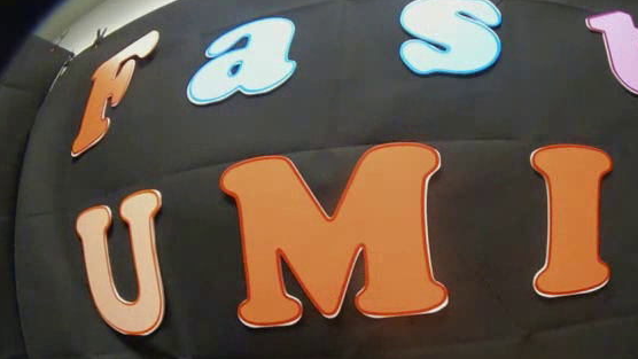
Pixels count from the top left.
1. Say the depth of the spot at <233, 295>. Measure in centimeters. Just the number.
59.1
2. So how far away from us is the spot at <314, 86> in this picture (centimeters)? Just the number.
64.9
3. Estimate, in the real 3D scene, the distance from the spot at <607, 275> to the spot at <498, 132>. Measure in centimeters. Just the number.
36.3
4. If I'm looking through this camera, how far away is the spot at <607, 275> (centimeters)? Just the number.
48.7
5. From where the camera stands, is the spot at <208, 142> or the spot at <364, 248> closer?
spot at <364, 248>
